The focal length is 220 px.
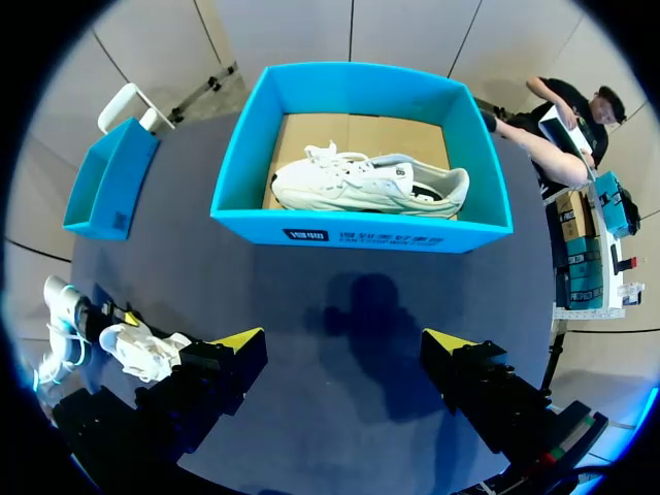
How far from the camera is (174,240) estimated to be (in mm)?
348

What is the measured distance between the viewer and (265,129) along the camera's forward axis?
0.320 m

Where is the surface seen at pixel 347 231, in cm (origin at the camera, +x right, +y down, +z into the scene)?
(0.3, -2.6, 25.5)

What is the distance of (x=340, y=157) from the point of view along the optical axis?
277 millimetres

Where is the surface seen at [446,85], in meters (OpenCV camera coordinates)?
(0.189, -0.313, 0.279)

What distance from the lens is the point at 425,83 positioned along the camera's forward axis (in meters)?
0.287

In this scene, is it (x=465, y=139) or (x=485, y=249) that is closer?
(x=465, y=139)

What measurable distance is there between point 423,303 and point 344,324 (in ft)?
0.435

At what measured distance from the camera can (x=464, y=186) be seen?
0.242 meters

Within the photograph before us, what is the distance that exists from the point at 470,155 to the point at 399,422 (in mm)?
487

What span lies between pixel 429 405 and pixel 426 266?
0.850ft

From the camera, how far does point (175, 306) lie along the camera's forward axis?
1.063 ft

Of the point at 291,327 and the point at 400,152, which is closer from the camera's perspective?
the point at 291,327

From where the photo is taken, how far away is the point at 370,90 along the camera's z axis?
0.325 meters

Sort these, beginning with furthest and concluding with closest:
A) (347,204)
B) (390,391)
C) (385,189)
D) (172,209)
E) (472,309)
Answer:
1. (172,209)
2. (472,309)
3. (390,391)
4. (347,204)
5. (385,189)

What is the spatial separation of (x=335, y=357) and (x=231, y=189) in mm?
290

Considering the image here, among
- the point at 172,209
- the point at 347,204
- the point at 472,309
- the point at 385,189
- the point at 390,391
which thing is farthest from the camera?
the point at 172,209

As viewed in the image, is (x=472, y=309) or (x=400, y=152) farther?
(x=400, y=152)

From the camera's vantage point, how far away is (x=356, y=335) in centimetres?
32.6

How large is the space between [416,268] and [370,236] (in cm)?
12.2

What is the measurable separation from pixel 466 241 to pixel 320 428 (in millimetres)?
391

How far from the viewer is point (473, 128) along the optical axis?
0.275m

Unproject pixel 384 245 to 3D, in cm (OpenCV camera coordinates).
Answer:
(6.0, -1.2, 32.1)
